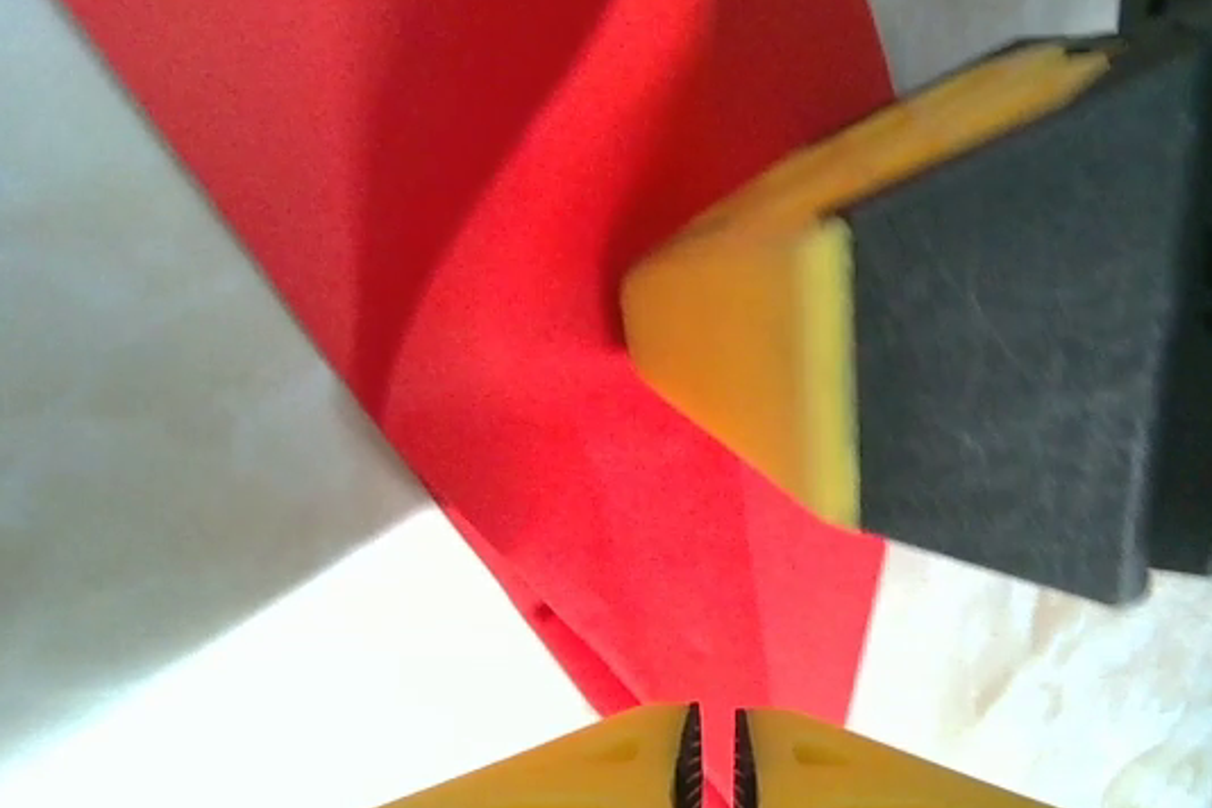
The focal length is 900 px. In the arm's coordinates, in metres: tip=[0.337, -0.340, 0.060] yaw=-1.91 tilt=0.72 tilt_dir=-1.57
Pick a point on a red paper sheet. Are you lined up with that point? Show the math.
Red paper sheet: at (450, 91)
Spot straight below the gripper: (527, 610)
Error right in the image ~ -0.007 m
Error up in the image ~ 0.069 m
Image right, in the arm's axes = (cos(yaw), sin(yaw)) = (cos(-1.91), sin(-1.91)) = (-0.333, -0.943)
Image up, in the arm's axes = (-sin(yaw), cos(yaw)) = (0.943, -0.333)
Move = error right * image right + error up * image up = -0.007 * (-0.333, -0.943) + 0.069 * (0.943, -0.333) = (0.067, -0.016) m
New position = tip + move = (0.337, -0.340) + (0.067, -0.016) = (0.404, -0.356) m
Length of the move = sqrt(0.067**2 + (-0.016)**2) = 0.069 m
Lined up (within 0.02 m)? 0.069 >= 0.02, so no
